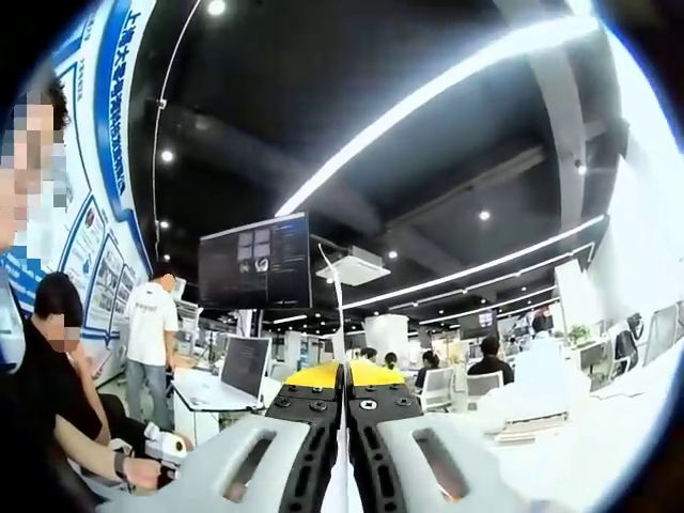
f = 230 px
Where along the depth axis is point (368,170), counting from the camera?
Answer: 2.42 metres
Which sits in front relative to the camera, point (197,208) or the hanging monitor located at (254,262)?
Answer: the hanging monitor located at (254,262)
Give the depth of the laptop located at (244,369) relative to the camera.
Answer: 0.73 metres
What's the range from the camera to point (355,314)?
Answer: 5.46 metres
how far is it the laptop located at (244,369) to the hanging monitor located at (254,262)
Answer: 0.42 metres
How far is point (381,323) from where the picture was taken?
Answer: 5.21 metres
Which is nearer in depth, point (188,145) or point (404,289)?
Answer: point (188,145)
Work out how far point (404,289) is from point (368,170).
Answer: 3.13 metres
